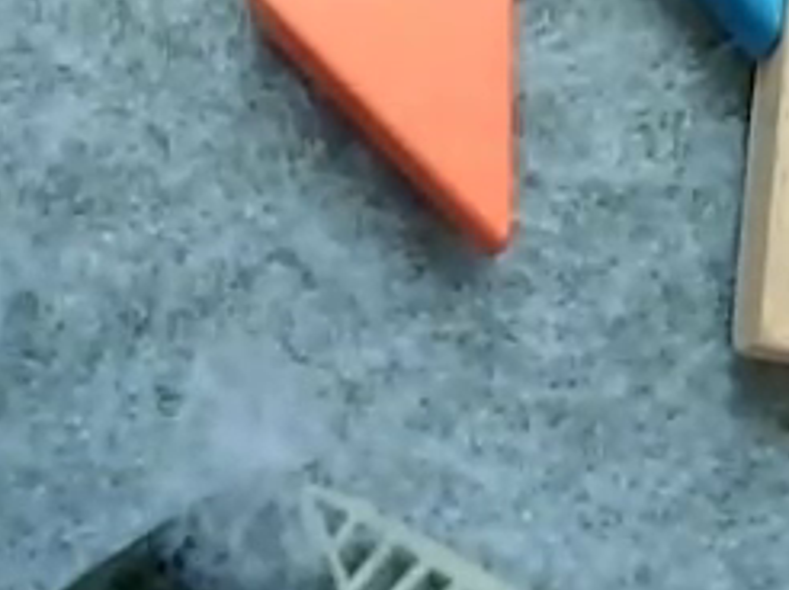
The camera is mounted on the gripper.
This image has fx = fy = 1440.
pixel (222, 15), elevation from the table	0 mm
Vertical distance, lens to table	138 mm
